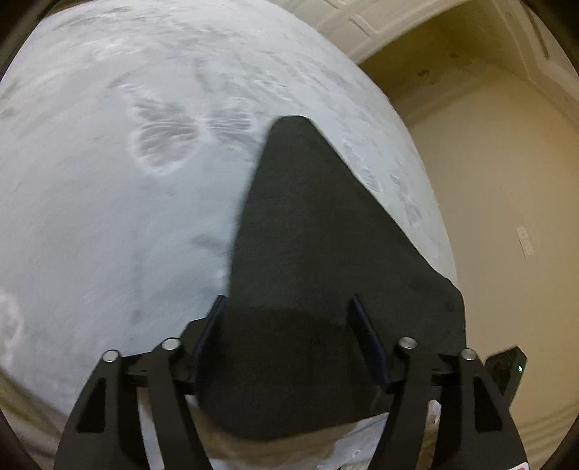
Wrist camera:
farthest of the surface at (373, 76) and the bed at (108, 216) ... the surface at (373, 76)
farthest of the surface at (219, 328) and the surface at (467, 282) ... the surface at (467, 282)
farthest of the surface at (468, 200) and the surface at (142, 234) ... the surface at (468, 200)
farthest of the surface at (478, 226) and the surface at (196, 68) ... the surface at (478, 226)
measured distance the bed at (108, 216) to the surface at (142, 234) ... 2.1 cm
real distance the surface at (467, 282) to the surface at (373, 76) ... 368.2 cm
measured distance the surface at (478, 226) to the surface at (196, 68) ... 201.7 cm
